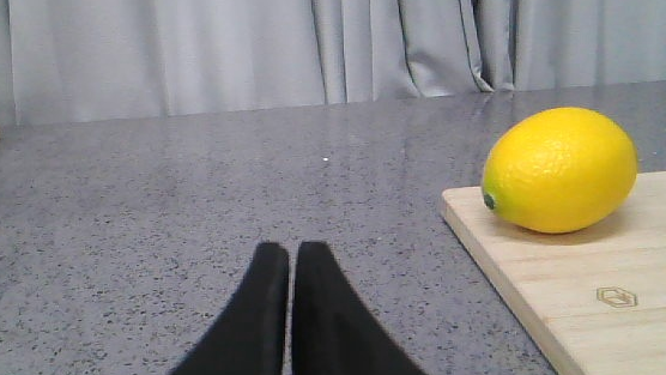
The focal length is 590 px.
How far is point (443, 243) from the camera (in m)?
0.36
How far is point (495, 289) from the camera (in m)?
0.31
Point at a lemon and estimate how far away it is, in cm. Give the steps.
Pixel: (558, 169)
Edges: (559, 108), (559, 233)
Size in pixels = 233 - 108 = 125 px
True size: about 6.8 cm
Depth = focal length * true size / size in pixels = 590 * 6.8 / 125 = 32.1 cm
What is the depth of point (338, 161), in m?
0.52
